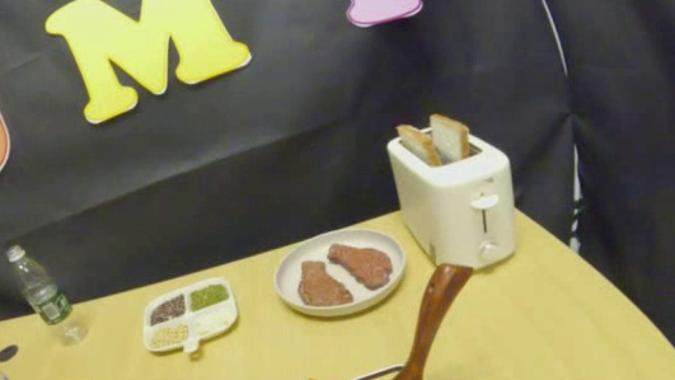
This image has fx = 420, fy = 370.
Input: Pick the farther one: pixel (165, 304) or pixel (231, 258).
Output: Pixel (231, 258)
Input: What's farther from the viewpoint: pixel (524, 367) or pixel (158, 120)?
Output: Pixel (158, 120)
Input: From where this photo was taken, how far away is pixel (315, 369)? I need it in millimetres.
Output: 454 millimeters
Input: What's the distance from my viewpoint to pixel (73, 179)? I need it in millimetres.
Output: 710 millimeters
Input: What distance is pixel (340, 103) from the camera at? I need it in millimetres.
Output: 815 millimeters
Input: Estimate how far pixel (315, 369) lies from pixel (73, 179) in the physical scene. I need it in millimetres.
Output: 641 millimeters
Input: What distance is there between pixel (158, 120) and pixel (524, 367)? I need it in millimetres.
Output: 766 millimeters
